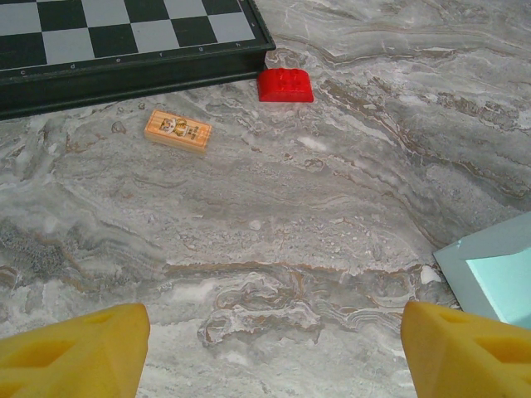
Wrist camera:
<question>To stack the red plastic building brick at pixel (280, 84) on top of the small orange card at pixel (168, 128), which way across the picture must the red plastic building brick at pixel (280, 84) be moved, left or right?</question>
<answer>left</answer>
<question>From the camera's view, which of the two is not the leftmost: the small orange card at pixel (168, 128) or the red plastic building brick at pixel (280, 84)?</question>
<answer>the red plastic building brick</answer>
